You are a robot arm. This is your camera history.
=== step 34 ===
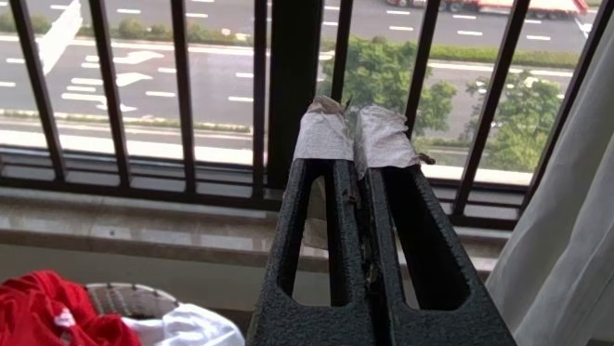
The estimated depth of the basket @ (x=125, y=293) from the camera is 38.2 inches.
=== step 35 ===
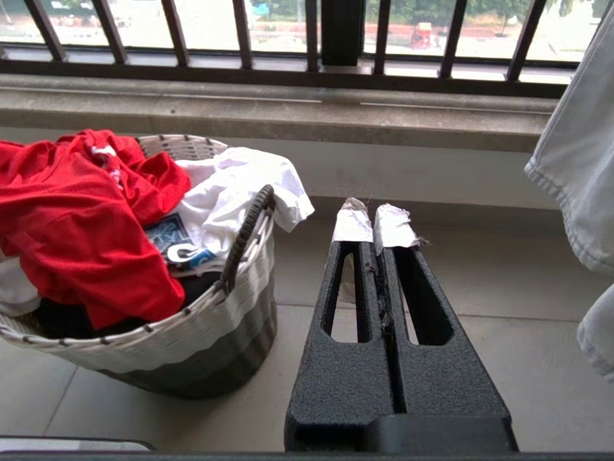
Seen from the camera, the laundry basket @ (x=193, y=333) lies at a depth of 19.3 inches.
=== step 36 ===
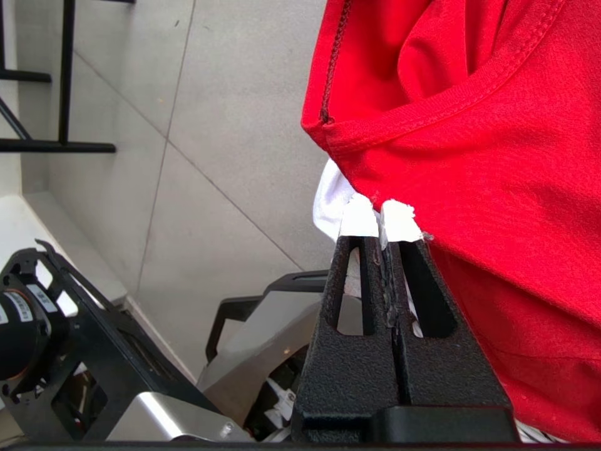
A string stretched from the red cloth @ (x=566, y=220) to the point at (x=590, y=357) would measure 1.9 inches.
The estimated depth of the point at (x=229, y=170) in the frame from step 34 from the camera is 46.6 inches.
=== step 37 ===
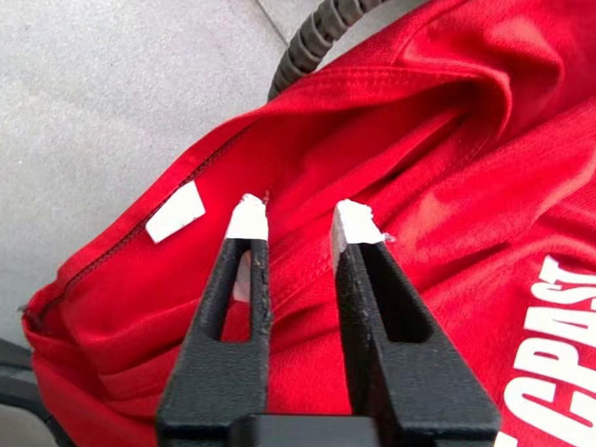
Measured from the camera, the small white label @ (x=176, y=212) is 6.8 inches away.
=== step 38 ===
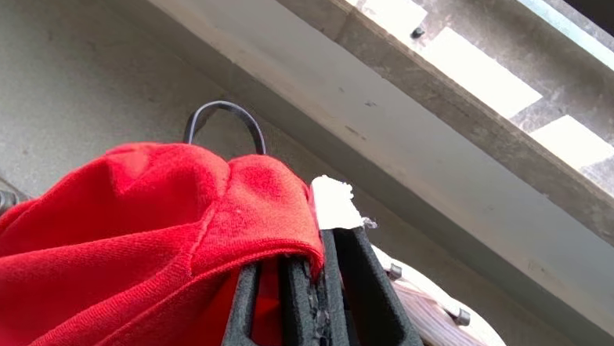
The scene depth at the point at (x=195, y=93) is 24.1 inches.
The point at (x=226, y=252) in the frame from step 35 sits 20.0 inches from the camera.
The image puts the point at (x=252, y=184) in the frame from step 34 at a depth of 45.2 inches.
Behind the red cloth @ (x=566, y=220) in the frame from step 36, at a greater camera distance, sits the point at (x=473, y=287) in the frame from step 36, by 1.0 inches.
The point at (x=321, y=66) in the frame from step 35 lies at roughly 31.7 inches from the camera.
